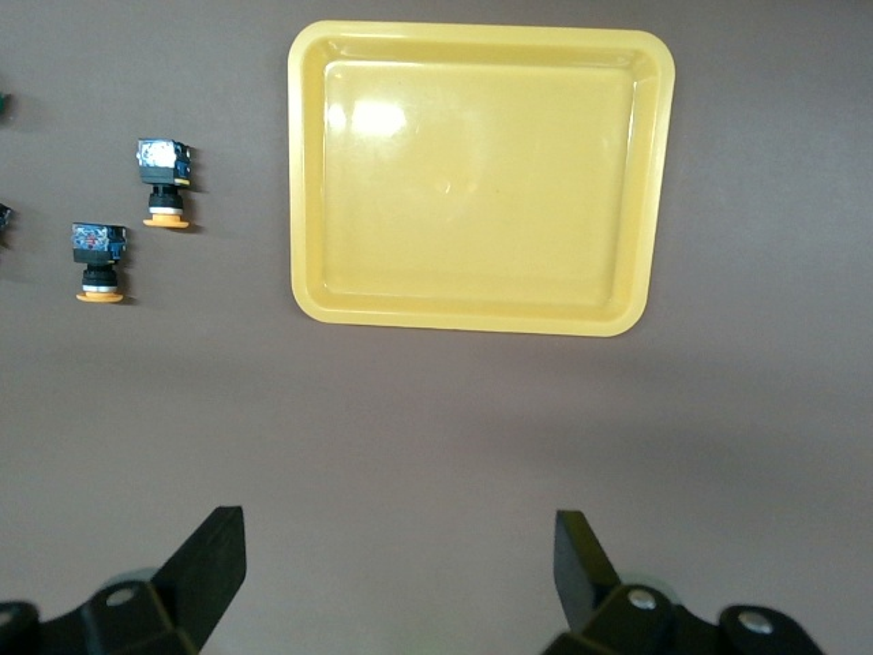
- Ignoring left-right and up-down, how far ahead of the fingers along the tool axis is the yellow tray seen at [478, 164]?
(a) 16.4 centimeters
(b) 75.1 centimeters
(c) 35.1 centimeters
- (c)
- Need the left-right offset of the yellow tray seen at [478, 164] wrt the fingertips.
(a) right: 5.0 centimeters
(b) left: 5.0 centimeters
- (a)
- What vertical offset, in the gripper frame, lies between the yellow tray seen at [478, 164] and the gripper's approach axis?
(a) down: 17.5 centimeters
(b) up: 17.5 centimeters
- (b)
